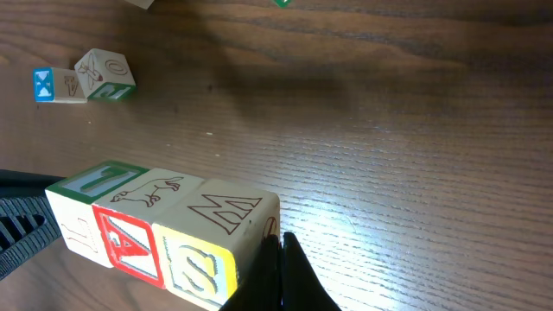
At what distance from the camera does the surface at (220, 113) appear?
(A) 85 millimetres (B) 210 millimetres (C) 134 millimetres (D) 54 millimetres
B
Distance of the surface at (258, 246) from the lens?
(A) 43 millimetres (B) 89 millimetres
B
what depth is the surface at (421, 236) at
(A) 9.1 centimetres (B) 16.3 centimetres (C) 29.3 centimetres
B
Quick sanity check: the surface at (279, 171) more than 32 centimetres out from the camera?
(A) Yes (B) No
B
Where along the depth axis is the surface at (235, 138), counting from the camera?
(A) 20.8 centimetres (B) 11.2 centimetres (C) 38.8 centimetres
A
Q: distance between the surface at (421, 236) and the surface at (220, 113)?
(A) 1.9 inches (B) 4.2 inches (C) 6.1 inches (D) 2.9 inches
C
